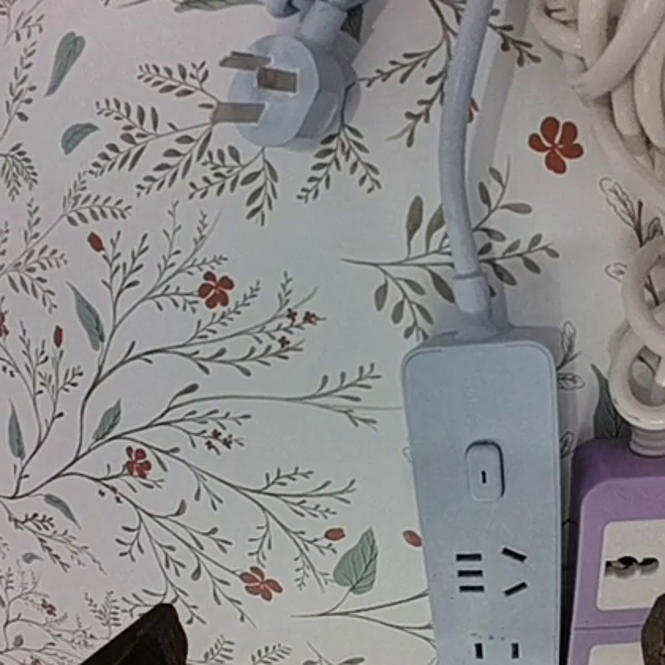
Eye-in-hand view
Is it untrue that the pale blue plug located at (x=274, y=92) is not right of the pale blue power strip located at (x=485, y=522)? Format: JSON
Answer: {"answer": "no"}
Would shifting the gripper to the right, as the camera sees it, shrink its sideways misalignment with the pale blue plug located at (x=274, y=92)? Format: JSON
Answer: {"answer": "no"}
